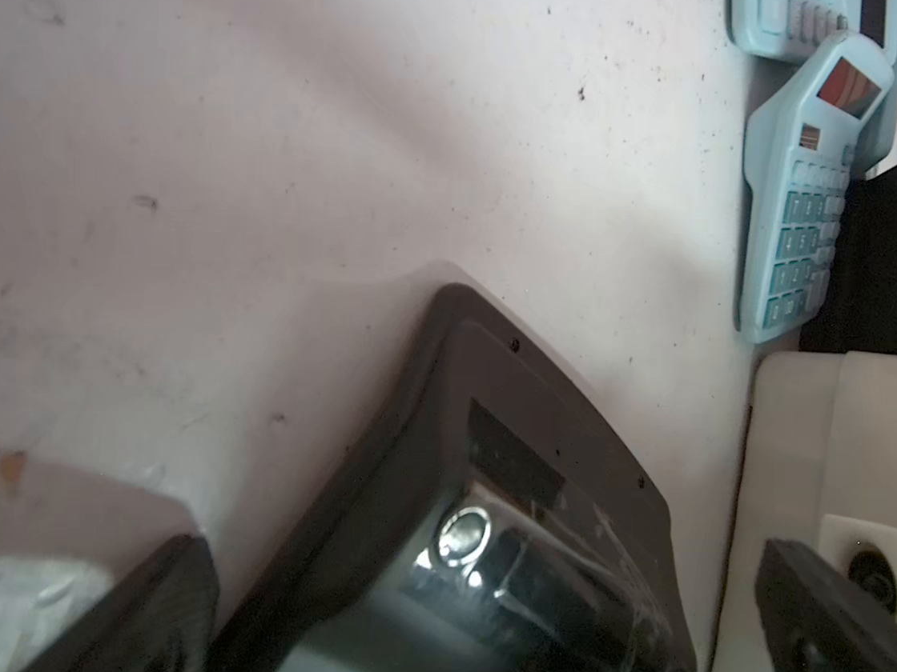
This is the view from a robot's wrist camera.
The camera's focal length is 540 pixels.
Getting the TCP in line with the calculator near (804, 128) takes 14.2cm to the right and 2.9cm up.
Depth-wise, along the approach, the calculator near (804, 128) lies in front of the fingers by 19.4cm.
